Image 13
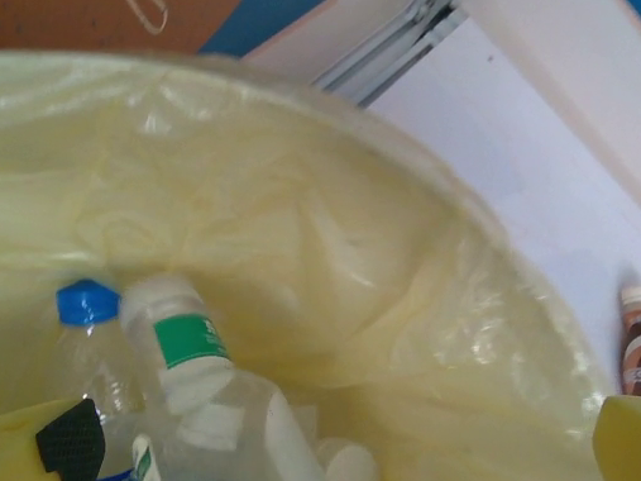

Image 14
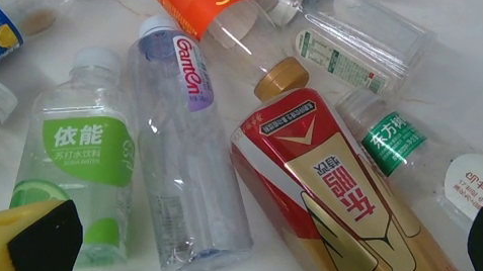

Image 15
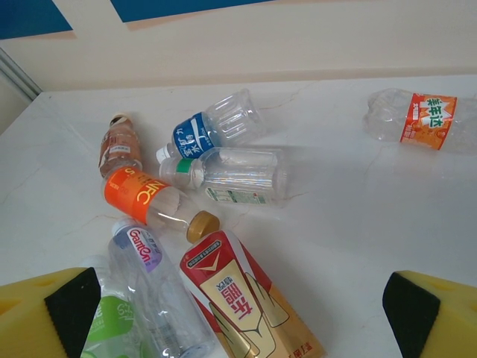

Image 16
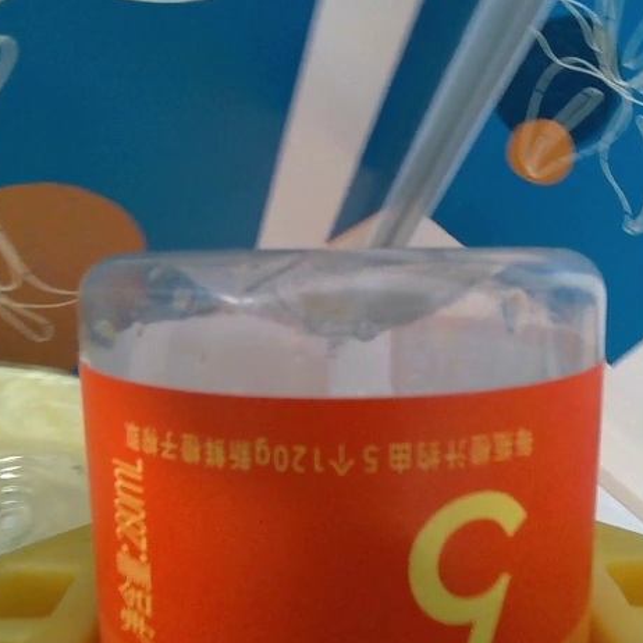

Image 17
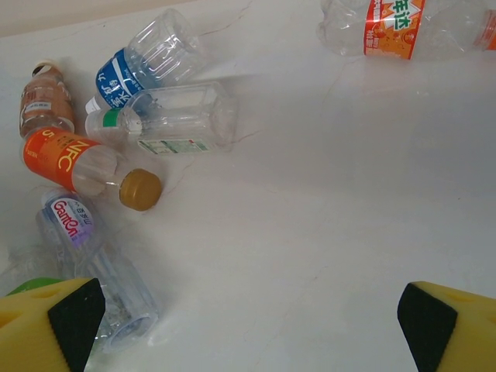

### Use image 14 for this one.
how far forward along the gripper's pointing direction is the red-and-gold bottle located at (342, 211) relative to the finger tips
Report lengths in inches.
3.2 inches

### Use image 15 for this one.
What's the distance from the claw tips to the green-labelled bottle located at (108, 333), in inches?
9.1 inches

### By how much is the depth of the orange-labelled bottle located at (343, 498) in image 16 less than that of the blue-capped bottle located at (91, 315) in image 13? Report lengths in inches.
7.5 inches

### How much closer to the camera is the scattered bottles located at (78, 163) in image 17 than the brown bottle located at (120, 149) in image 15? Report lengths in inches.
4.2 inches

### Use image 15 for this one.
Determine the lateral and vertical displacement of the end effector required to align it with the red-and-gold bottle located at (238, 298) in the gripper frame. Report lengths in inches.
Left 0.0 inches, then down 4.8 inches

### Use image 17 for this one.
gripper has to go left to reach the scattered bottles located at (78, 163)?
Yes

